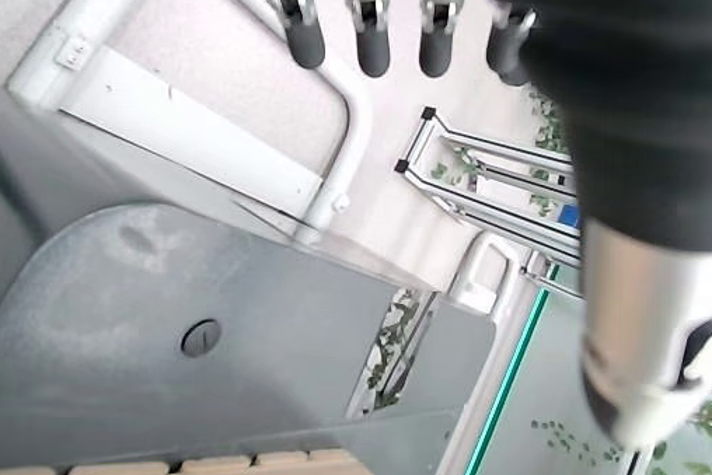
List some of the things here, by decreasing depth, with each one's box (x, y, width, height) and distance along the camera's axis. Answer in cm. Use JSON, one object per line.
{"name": "green leafy plant", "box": [430, 147, 49, 42], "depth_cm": 134.5}
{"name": "metal frame rack", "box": [395, 106, 185, 162], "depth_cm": 118.2}
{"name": "green leafy plant", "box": [366, 289, 54, 122], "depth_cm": 45.4}

